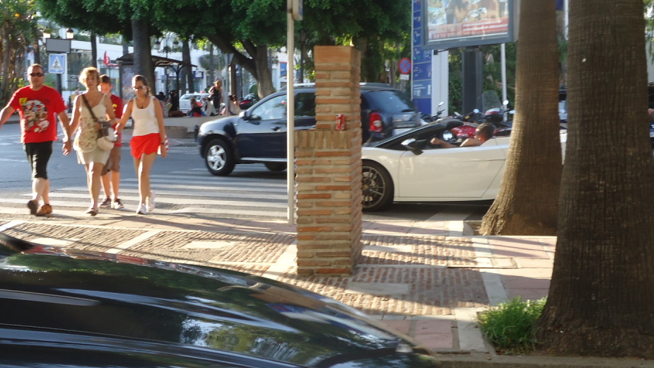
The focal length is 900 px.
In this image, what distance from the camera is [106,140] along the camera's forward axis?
11048mm

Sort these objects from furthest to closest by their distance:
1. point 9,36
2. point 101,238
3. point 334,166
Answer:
point 9,36, point 101,238, point 334,166

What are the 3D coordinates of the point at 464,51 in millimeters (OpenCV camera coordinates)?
(3722, -3598, 24481)

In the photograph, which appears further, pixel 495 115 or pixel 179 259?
pixel 495 115

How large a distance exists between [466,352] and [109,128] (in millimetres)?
7202

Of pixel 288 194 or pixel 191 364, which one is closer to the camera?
pixel 191 364

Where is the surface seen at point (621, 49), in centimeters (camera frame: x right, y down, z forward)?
(165, -76, 509)

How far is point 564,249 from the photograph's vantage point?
5.28 meters

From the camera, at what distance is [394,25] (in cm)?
3026

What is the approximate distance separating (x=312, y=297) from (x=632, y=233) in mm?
2184

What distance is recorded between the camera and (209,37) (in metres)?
30.7

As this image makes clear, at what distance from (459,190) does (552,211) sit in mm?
2485

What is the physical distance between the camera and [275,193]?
46.6ft

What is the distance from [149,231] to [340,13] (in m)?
20.2

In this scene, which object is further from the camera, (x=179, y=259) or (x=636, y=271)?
(x=179, y=259)

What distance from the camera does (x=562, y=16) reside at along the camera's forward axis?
116 feet

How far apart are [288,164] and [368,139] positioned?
6184 mm

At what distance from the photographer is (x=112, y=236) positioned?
962 centimetres

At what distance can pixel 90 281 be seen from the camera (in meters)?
3.25

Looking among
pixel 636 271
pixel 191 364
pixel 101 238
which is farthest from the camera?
pixel 101 238

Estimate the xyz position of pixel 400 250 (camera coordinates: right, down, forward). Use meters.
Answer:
(0.72, 0.65, 8.77)

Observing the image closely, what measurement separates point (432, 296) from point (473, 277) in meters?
0.77

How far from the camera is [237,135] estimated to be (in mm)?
16967
